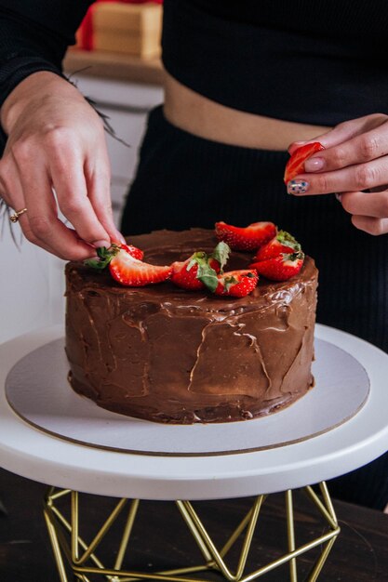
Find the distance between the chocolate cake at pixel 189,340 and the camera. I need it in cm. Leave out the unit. 86.3
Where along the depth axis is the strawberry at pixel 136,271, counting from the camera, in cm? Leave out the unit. 88.8
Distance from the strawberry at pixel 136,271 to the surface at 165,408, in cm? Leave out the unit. 9.5
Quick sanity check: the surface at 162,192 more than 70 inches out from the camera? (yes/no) no
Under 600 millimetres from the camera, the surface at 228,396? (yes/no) no
